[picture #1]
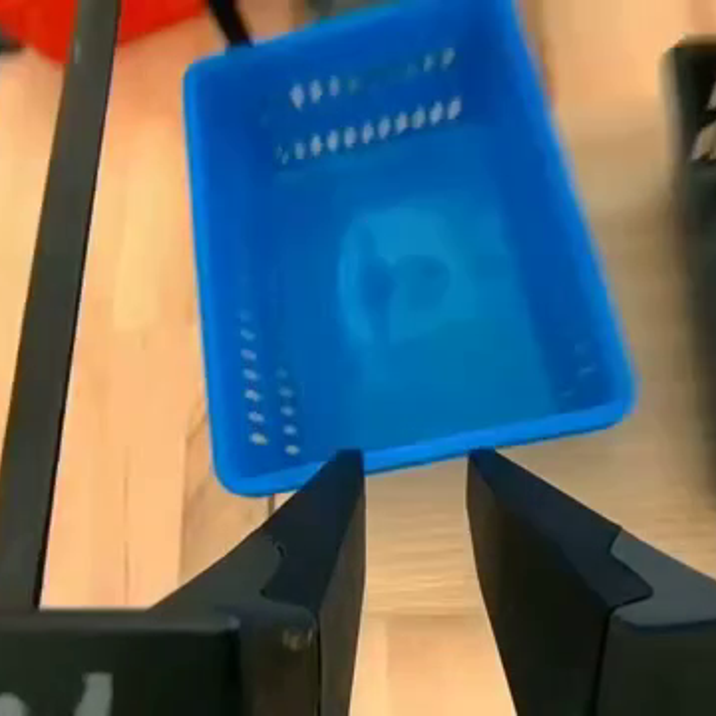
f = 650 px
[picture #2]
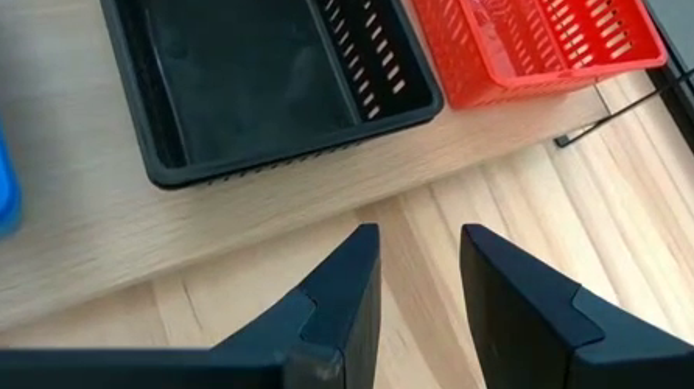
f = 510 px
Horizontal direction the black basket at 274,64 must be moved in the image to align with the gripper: right.
